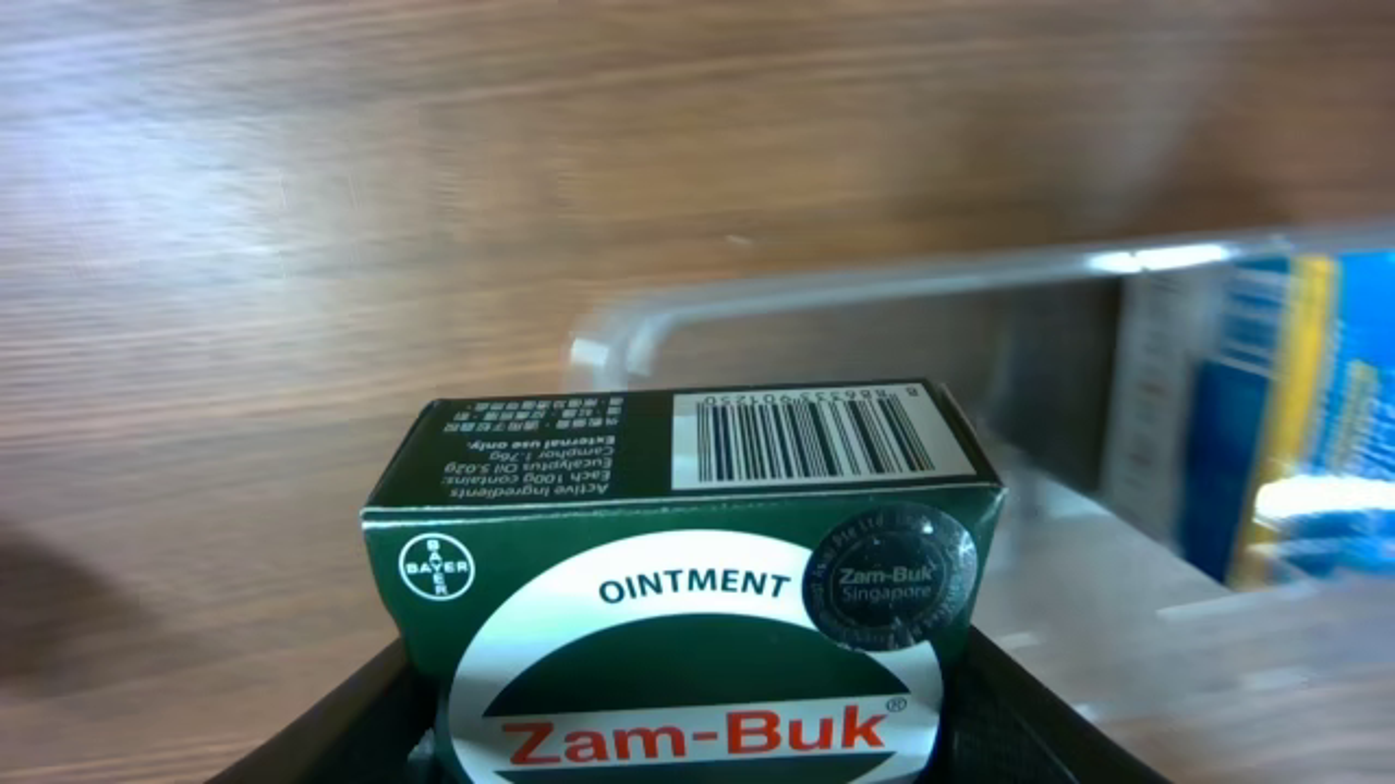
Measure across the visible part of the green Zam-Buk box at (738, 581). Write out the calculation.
Real size ~ 5.9 cm
Edges: (378, 581), (977, 581)
Size in the image = 977 - 378 = 599 px
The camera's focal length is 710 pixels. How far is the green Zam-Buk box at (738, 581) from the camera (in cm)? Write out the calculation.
Depth = focal length * real size / size in the image = 710 * 5.9 / 599 = 7.0 cm
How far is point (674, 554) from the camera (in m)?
0.067
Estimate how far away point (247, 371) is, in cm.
23.8
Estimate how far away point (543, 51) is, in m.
0.227
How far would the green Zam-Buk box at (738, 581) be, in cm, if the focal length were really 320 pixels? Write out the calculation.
Depth = focal length * real size / size in the image = 320 * 5.9 / 599 = 3.2 cm
